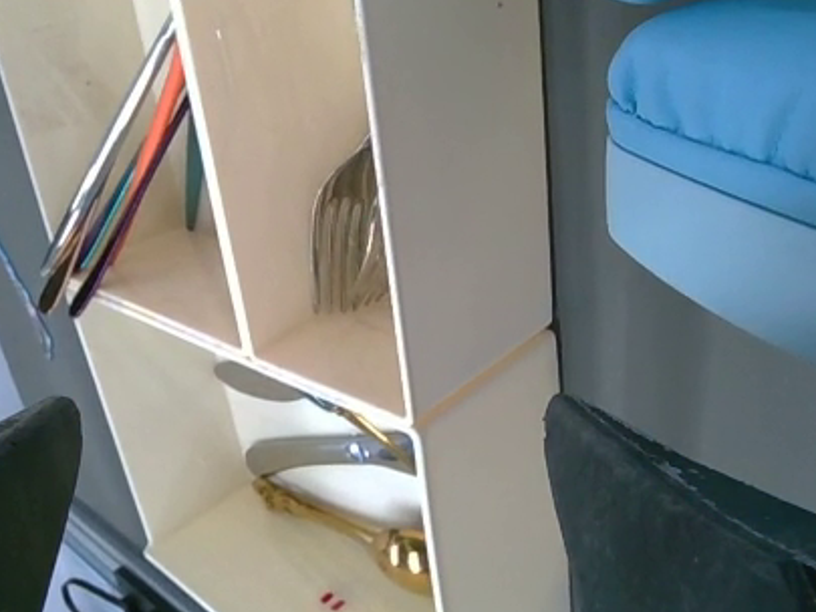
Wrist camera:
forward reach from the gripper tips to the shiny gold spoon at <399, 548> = 6.1 cm
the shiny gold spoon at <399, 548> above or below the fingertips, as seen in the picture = below
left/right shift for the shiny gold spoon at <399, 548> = right 3.5 cm
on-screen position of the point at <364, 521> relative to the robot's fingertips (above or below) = below
